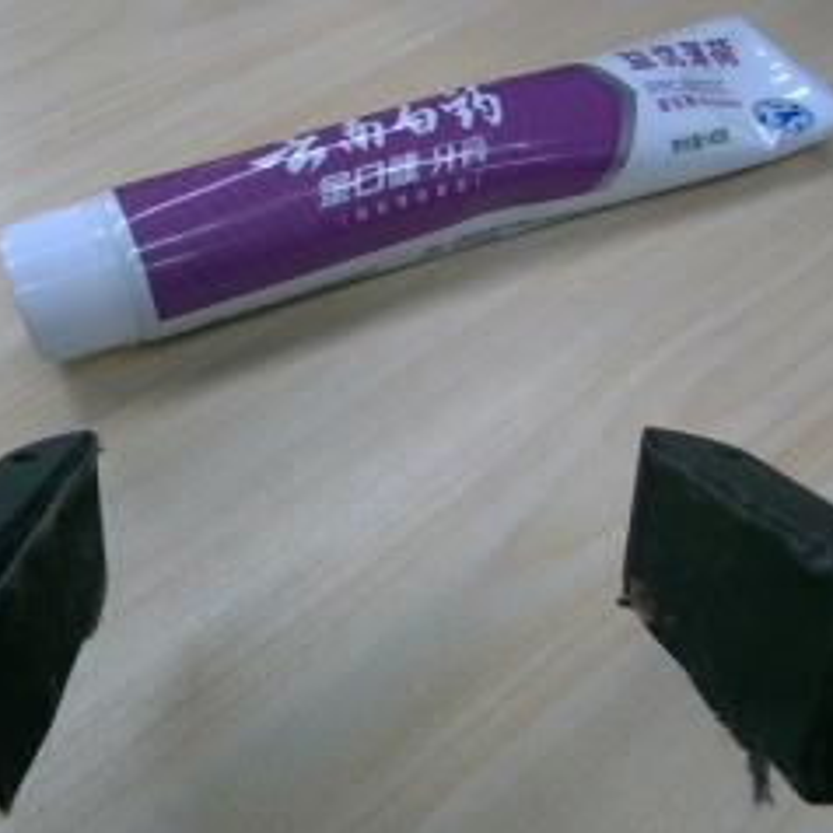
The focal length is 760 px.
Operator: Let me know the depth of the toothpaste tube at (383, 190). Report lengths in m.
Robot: 0.15
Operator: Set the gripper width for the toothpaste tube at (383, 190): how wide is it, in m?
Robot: 0.03
